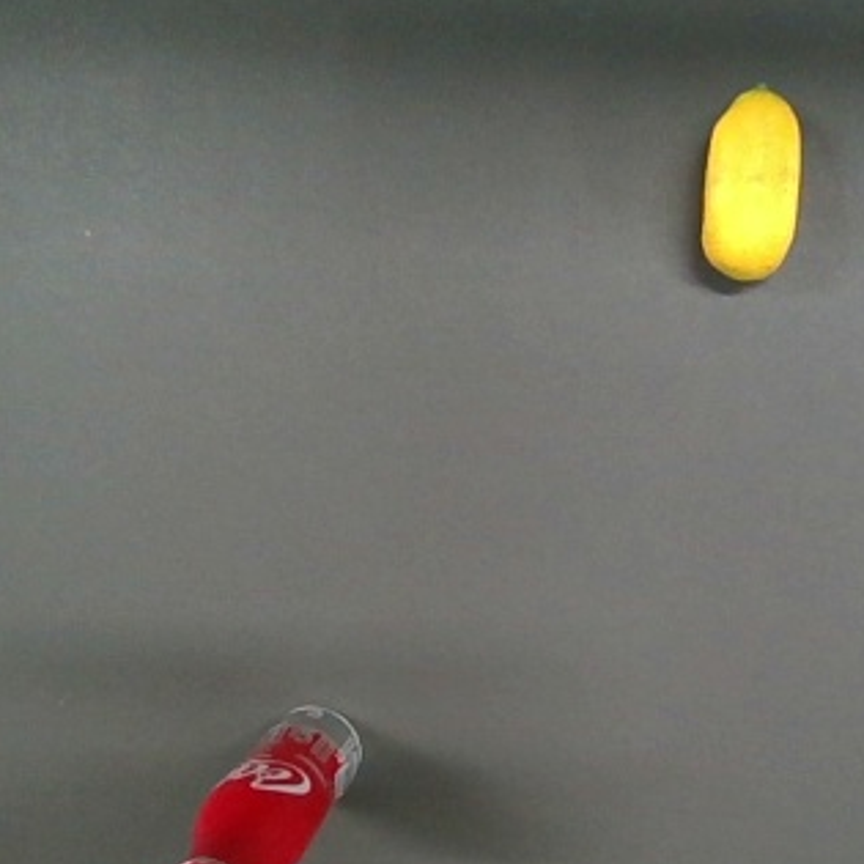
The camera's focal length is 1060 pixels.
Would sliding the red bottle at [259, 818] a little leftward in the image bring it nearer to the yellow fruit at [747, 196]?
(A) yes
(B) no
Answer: (B)
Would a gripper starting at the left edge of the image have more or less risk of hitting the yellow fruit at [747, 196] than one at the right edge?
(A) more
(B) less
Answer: (B)
